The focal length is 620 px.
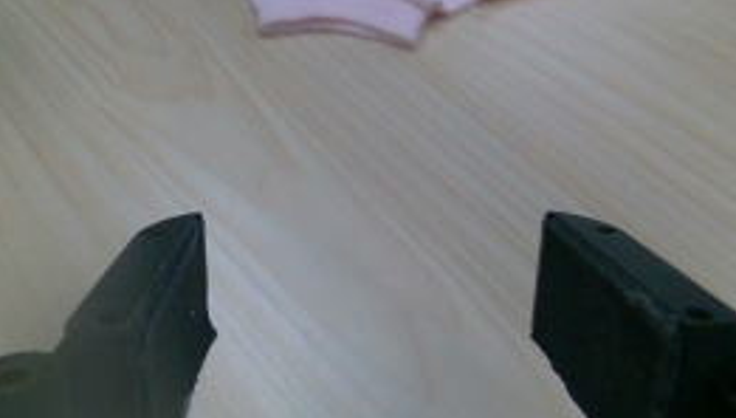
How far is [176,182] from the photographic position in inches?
7.90

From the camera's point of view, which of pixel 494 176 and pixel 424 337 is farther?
pixel 494 176

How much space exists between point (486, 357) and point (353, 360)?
0.036 meters

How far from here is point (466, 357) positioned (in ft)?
0.553

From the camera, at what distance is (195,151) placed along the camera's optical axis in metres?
0.209

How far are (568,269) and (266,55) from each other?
17.5 centimetres

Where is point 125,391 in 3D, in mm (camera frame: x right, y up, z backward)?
(-28, -21, -68)

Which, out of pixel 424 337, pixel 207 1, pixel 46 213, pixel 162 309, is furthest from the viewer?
pixel 207 1

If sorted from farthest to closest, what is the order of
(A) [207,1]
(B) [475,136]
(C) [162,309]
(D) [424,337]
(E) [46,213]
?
(A) [207,1], (B) [475,136], (E) [46,213], (D) [424,337], (C) [162,309]

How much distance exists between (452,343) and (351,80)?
0.108 m

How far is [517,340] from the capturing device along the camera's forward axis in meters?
0.172

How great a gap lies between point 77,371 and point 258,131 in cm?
15.5

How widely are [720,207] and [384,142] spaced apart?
4.25 inches

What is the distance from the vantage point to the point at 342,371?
165 millimetres

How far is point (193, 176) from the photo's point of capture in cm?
20.2

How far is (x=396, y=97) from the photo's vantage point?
0.740 feet

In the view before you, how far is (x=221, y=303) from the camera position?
0.175 m

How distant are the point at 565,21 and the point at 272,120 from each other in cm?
12.6

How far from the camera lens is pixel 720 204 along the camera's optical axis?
20.2 cm

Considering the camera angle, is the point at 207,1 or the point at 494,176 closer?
the point at 494,176

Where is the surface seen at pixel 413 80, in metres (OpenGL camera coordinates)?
(0.016, 0.048, -0.231)

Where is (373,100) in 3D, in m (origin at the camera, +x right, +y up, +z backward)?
(0.002, 0.039, -0.225)
